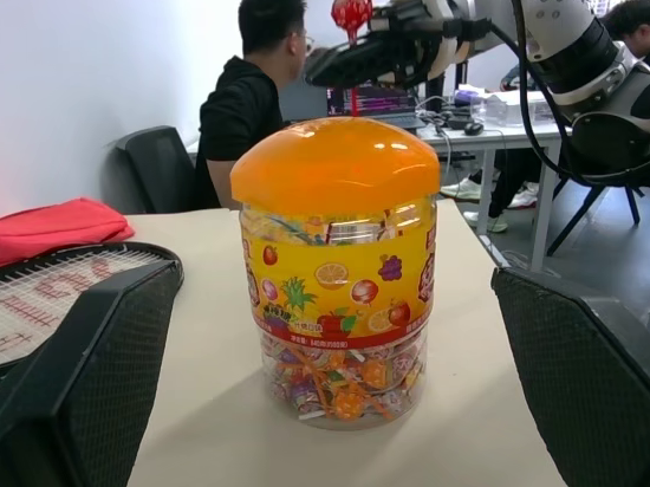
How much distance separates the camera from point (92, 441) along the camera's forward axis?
0.061 metres

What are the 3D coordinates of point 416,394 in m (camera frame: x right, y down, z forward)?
(0.065, 0.107, 0.331)

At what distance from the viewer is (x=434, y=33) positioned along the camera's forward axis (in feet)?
1.038

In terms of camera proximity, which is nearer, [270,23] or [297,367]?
[297,367]

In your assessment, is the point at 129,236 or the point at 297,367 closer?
the point at 297,367

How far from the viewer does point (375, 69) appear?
326mm

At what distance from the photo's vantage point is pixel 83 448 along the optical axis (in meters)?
0.059

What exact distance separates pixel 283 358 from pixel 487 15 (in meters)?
0.288

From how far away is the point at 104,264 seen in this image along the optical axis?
615mm

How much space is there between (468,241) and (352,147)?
351 mm

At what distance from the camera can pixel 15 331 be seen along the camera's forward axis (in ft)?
1.554

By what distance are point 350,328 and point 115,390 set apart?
0.739 feet

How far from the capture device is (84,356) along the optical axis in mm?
61

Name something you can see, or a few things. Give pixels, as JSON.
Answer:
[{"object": "black chair", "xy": [161, 166]}, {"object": "desk", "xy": [489, 131]}, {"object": "person", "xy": [251, 78]}]

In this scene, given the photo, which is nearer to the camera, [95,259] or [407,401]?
[407,401]

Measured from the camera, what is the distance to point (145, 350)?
8.0cm

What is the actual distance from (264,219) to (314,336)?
81 mm

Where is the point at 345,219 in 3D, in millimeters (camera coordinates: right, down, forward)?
(11, -14, 265)
